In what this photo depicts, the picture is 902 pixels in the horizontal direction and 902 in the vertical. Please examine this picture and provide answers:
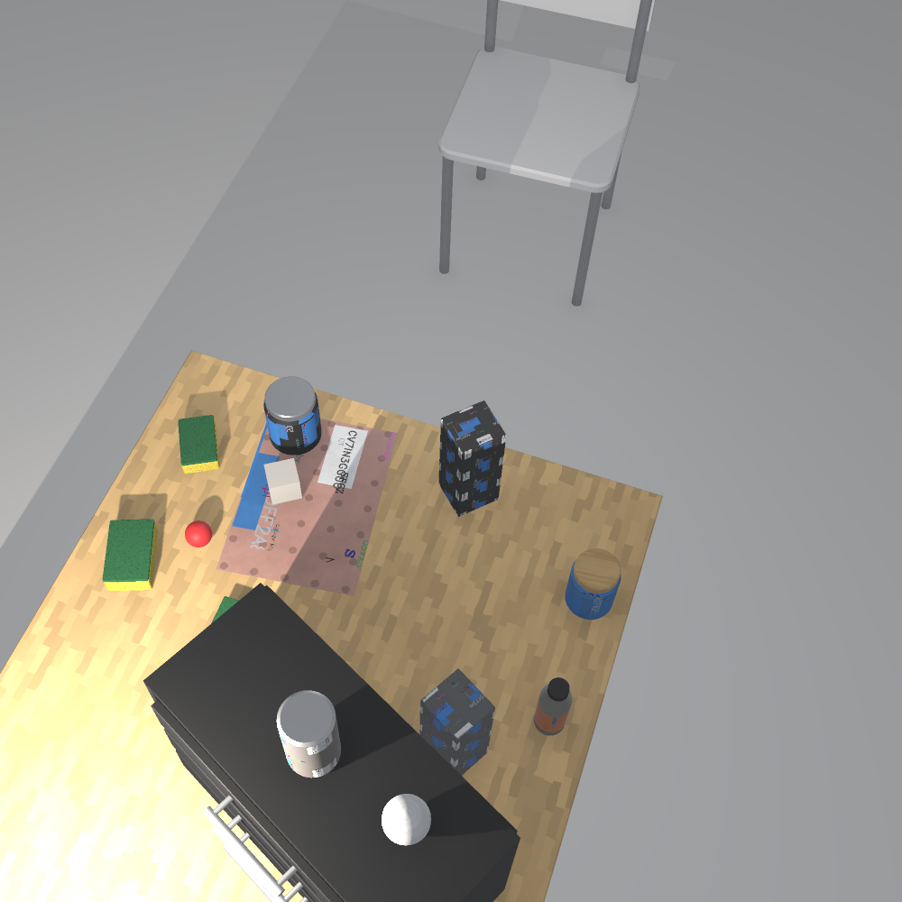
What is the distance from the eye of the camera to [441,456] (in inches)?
72.82

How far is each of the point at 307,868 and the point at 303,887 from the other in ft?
0.415

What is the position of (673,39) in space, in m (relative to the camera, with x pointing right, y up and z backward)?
(0.728, 1.348, -3.804)

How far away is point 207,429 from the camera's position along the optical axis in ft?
6.362

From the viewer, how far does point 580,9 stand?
287.9 cm

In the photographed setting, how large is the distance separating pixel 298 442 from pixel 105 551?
1.145ft

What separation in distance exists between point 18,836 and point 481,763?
0.653m

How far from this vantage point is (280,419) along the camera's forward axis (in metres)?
1.868

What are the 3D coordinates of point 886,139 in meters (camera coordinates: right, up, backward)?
(1.340, 0.960, -3.580)

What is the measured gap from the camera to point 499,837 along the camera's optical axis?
135.3 centimetres

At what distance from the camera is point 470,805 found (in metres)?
1.372

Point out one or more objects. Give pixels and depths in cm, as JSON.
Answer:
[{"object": "sponge", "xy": [198, 444], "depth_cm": 192.4}, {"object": "jar", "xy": [593, 584], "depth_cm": 172.3}]

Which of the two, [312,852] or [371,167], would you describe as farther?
[371,167]

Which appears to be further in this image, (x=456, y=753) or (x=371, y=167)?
(x=371, y=167)

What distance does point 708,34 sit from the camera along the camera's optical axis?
3821mm

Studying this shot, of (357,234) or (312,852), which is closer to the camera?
(312,852)

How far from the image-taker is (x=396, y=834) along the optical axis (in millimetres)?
1309

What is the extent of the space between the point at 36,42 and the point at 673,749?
9.538 feet
